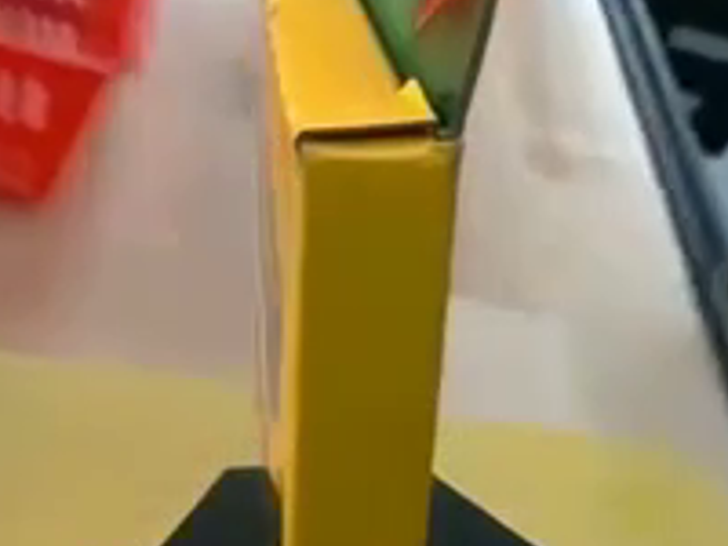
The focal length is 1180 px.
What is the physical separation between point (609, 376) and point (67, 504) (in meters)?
0.177

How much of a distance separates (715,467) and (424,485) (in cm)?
29.3

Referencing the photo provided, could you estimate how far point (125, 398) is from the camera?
0.282 metres

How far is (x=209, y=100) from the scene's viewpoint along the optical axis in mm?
385

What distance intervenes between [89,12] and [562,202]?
0.178m

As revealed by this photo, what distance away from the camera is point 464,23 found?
0.082 metres

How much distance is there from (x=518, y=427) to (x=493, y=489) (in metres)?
0.027

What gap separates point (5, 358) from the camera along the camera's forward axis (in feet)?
0.906

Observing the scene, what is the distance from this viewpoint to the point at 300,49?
0.092 meters

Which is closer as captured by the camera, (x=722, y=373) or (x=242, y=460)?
(x=242, y=460)

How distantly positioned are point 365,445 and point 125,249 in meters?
0.252

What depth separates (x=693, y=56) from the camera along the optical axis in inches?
34.37

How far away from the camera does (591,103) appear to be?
492 millimetres

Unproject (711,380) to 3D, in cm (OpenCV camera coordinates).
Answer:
(10.6, 3.4, 38.2)

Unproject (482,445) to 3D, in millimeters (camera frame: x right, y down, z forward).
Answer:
(30, 46, 319)

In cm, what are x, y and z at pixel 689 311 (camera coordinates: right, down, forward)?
(10.5, 1.3, 40.7)

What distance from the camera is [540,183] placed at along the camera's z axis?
0.432m

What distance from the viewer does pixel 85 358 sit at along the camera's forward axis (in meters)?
0.288
